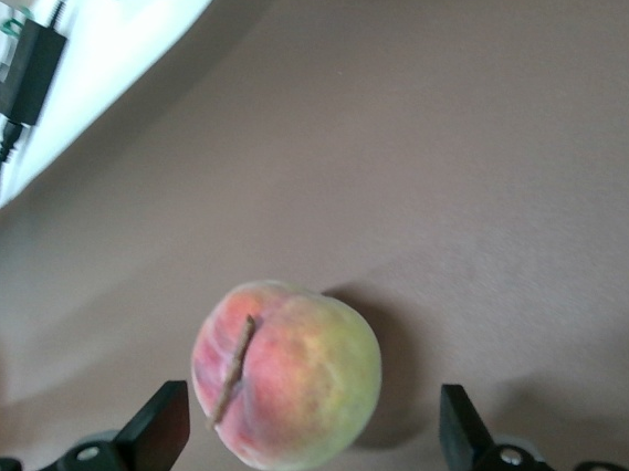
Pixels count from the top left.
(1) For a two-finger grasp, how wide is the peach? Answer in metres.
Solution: 0.080 metres
